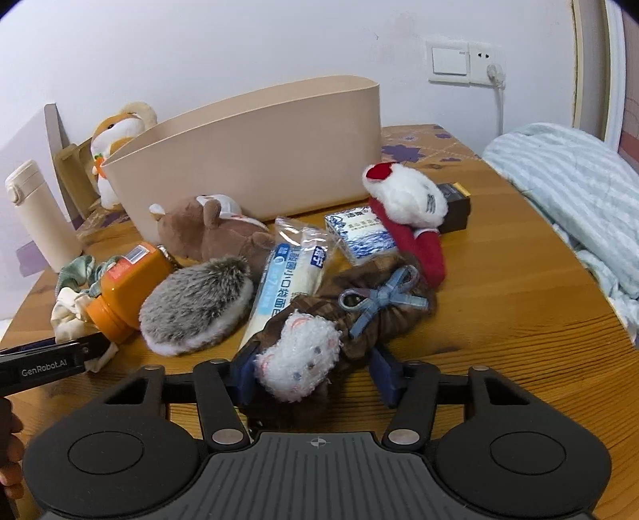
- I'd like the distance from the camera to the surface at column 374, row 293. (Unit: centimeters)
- Around 15.0 centimeters
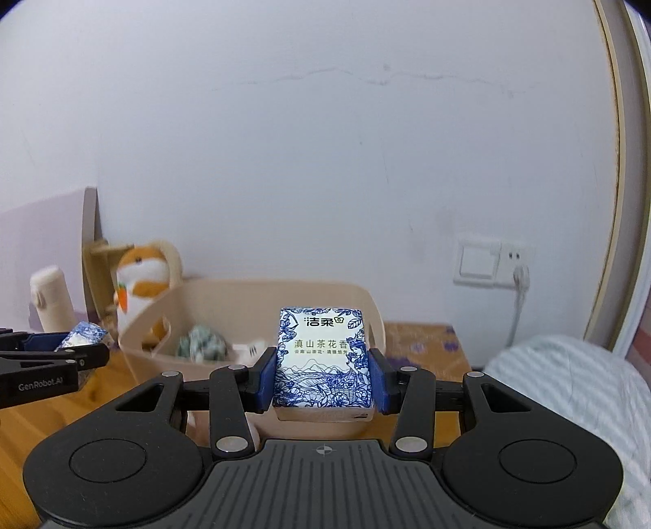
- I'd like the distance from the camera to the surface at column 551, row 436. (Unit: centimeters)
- Around 4.9 centimeters
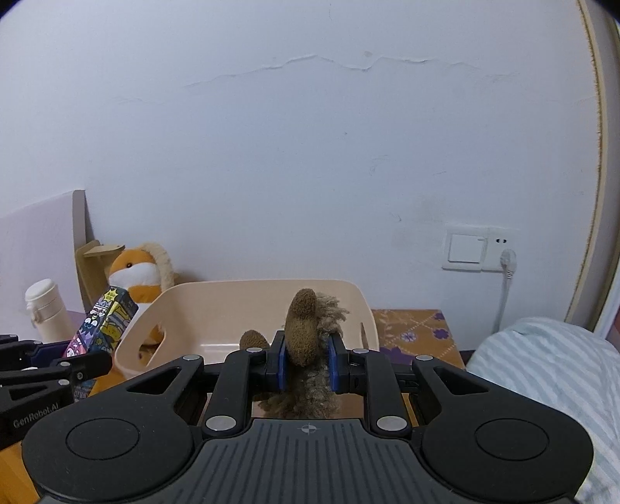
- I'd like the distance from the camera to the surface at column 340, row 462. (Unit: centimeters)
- Around 4.6 centimeters
